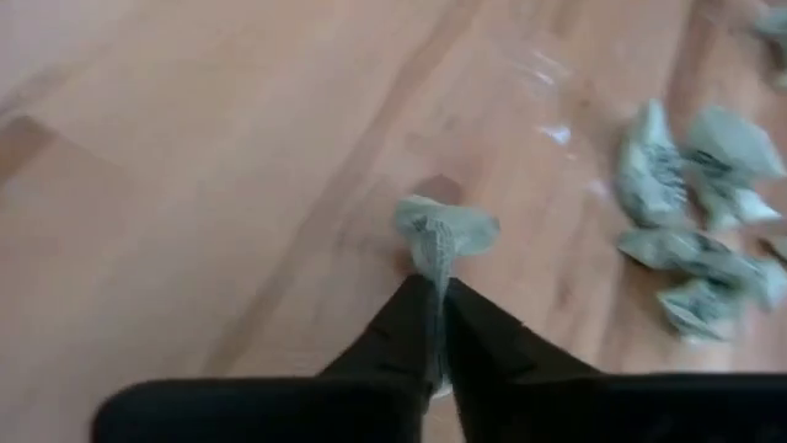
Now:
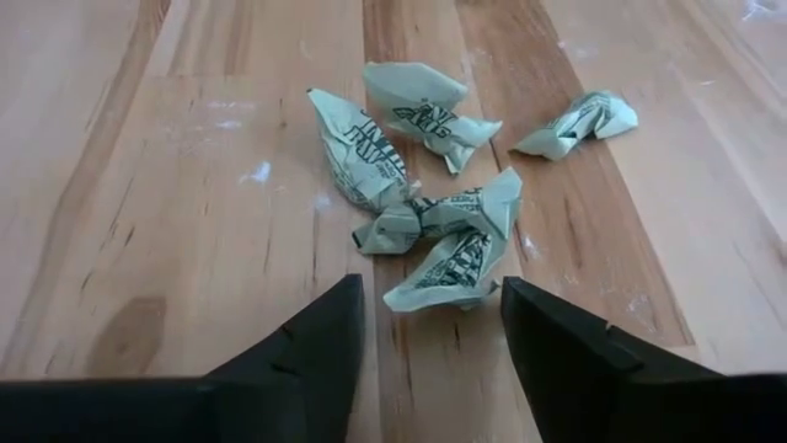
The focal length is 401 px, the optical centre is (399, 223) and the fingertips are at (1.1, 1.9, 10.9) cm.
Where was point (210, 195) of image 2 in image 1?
[516, 127]
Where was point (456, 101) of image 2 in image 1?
[761, 175]
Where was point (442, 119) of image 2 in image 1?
[737, 184]
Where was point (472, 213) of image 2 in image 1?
[755, 278]
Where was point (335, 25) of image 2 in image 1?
[652, 39]
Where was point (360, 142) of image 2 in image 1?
[660, 161]
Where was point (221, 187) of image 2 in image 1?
[525, 126]
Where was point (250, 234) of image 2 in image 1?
[537, 179]
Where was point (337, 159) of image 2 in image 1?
[634, 165]
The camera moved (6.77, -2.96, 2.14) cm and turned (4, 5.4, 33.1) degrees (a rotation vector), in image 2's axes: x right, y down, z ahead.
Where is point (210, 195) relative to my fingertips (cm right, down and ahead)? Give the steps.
Same point in image 1: (516, 127)
Lens distortion: small
With the camera's turn undone = (516, 127) rotated by (-4, -5.4, -33.1) degrees = (416, 120)
Disparity in x = 416 - 210 = 206 px
Pixels from centre = 416 - 399 = 17 px
Depth = (focal length × move right - pixels from centre × move ahead) / disparity = (401 × 6.77 - 17 × 2.14) / 206 = (2714.77 - 36.38) / 206 = 2678.39 / 206 = 13.0 cm
Right of the camera = (x - centre x) × depth / focal length = (210 - 399) × 13.0 / 401 = -6.1 cm
Down from the camera = (y - centre y) × depth / focal length = (195 - 223) × 13.0 / 401 = -0.9 cm
Offset = (right, down, depth) - fingertips = (-6.1, -0.9, 13.0) - (1.1, 1.9, 10.9) = (-7.2, -2.8, 2.1) cm
Would the fingertips close on that exact spot? no
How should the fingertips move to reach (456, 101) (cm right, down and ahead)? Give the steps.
Same point in image 1: (761, 175)
Lens distortion: small
With the camera's turn undone = (761, 175) rotated by (-4, -5.4, -33.1) degrees = (625, 41)
Disparity in x = 625 - 456 = 169 px
Pixels from centre = 625 - 399 = 226 px
Depth = (focal length × move right - pixels from centre × move ahead) / disparity = (401 × 6.77 - 226 × 2.14) / 169 = (2714.77 - 483.64) / 169 = 2231.13 / 169 = 13.2 cm
Right of the camera = (x - centre x) × depth / focal length = (456 - 399) × 13.2 / 401 = 1.9 cm
Down from the camera = (y - centre y) × depth / focal length = (101 - 223) × 13.2 / 401 = -4.0 cm
Offset = (right, down, depth) - fingertips = (1.9, -4.0, 13.2) - (1.1, 1.9, 10.9) = (0.8, -5.9, 2.3) cm
Would the fingertips close on that exact spot? no
